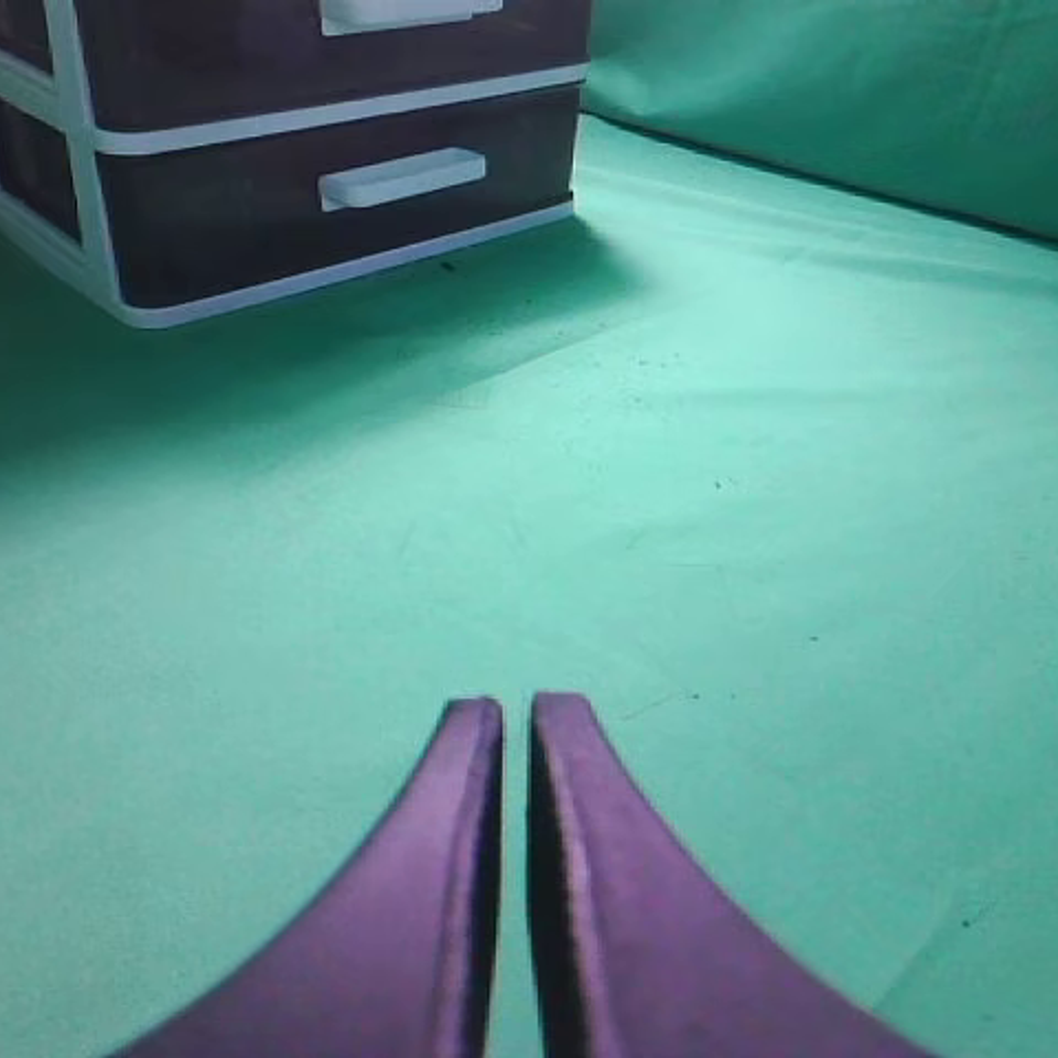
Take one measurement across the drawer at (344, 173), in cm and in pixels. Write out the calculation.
Physical size ~ 7.7 cm
Endpoints: (338, 126), (357, 256)
Size in the image = sqrt((357 - 338)**2 + (256 - 126)**2) = 131 px
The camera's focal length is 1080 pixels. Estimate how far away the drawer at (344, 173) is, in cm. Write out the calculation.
Distance = focal length * physical size / size in the image = 1080 * 7.7 / 131 = 63.5 cm
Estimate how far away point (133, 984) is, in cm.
27.5
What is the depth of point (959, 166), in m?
0.767
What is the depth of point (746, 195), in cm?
82.0
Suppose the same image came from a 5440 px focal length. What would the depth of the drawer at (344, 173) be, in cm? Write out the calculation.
Distance = focal length * physical size / size in the image = 5440 * 7.7 / 131 = 319.8 cm
